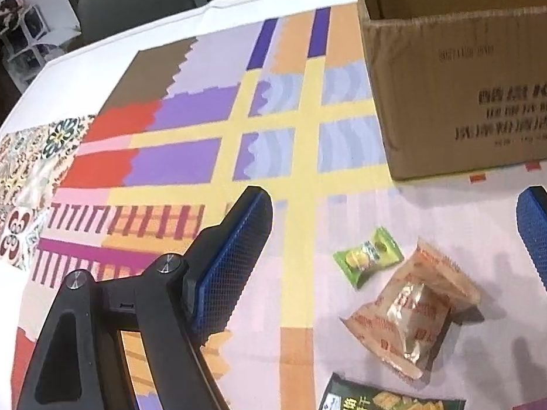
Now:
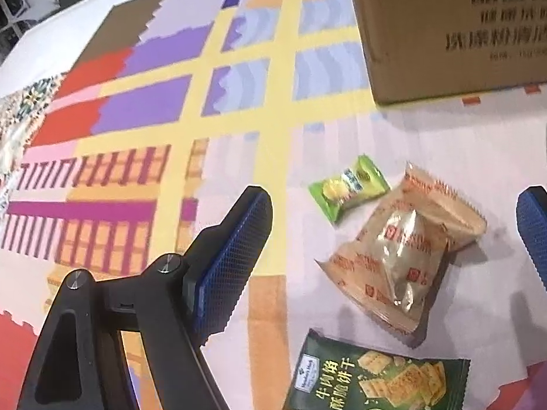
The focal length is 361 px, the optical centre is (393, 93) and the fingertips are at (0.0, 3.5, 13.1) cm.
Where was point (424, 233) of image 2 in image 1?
[430, 302]
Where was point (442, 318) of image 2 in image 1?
[443, 368]
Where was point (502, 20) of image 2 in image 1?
[505, 114]
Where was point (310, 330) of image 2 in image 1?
[333, 374]
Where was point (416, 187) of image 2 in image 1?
[425, 259]
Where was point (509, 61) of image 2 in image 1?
[512, 146]
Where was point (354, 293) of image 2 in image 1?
[371, 345]
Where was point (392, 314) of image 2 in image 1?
[402, 363]
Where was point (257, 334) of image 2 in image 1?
[288, 375]
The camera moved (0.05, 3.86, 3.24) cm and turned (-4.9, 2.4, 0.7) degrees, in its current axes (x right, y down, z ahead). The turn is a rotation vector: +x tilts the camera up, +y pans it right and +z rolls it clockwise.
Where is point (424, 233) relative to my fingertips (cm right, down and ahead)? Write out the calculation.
In image 1: (430, 302)
Lens distortion: too large to triangulate
Depth ≈ 16.4 cm
Right of the camera ≈ 1.5 cm
Down from the camera ≈ 6.7 cm
From the fingertips = (right, down, depth) − fingertips = (1.5, 6.7, 16.4) − (0.0, 3.5, 13.1) = (1.5, 3.2, 3.3) cm
Would the fingertips close on that exact spot? no
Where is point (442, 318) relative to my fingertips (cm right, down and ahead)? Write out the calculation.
In image 1: (443, 368)
Lens distortion: too large to triangulate
Depth ≈ 16.4 cm
Right of the camera ≈ 2.6 cm
Down from the camera ≈ 12.0 cm
From the fingertips = (right, down, depth) − fingertips = (2.6, 12.0, 16.4) − (0.0, 3.5, 13.1) = (2.6, 8.5, 3.3) cm
Would the fingertips close on that exact spot? no
